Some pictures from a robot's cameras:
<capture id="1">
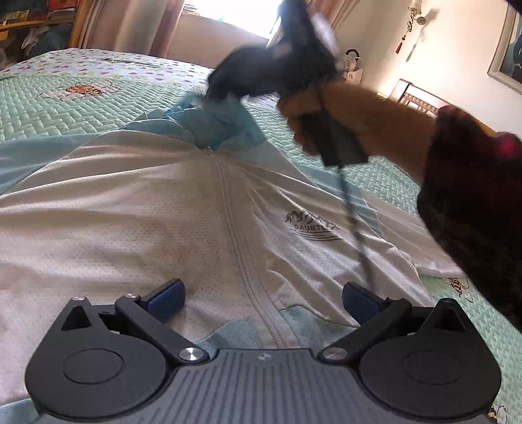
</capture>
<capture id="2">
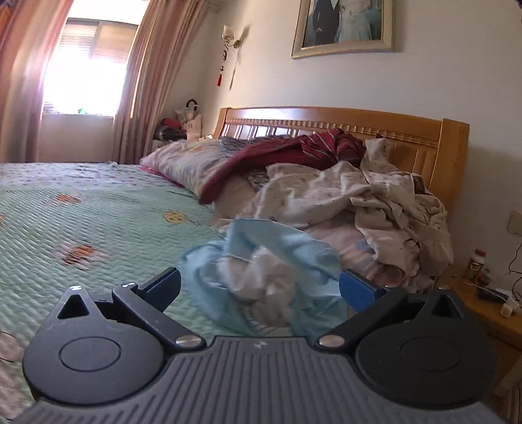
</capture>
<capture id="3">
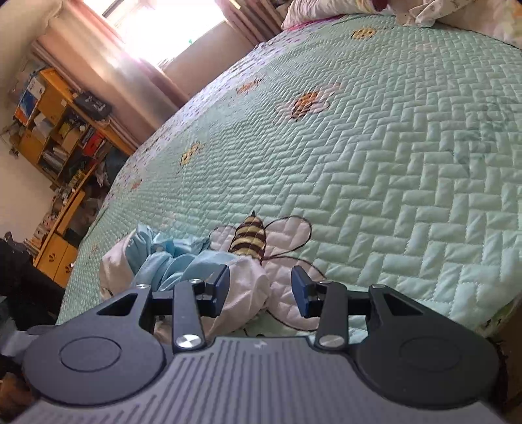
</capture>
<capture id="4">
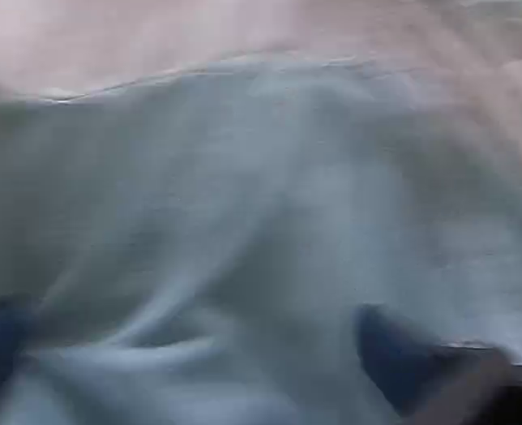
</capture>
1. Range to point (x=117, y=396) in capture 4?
It's 145 millimetres away.
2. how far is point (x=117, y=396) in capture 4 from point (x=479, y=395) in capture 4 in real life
Approximately 94 millimetres.
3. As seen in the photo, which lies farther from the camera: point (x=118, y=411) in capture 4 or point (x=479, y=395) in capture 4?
Point (x=118, y=411) in capture 4 sits farther back.
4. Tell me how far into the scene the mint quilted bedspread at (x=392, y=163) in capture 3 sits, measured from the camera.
Somewhere near 209 millimetres.
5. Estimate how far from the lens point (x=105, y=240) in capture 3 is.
748 millimetres, roughly.
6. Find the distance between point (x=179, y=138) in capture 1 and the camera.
Somewhere near 259 millimetres.
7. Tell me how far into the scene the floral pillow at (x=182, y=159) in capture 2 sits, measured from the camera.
Close to 1113 millimetres.
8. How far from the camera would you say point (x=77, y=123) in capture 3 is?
1897 millimetres from the camera.
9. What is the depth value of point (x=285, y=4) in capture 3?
Approximately 1616 millimetres.
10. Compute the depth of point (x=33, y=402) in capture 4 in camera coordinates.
Estimated at 137 millimetres.
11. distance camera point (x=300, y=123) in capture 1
Roughly 211 millimetres from the viewpoint.
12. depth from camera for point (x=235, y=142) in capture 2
That's 980 millimetres.
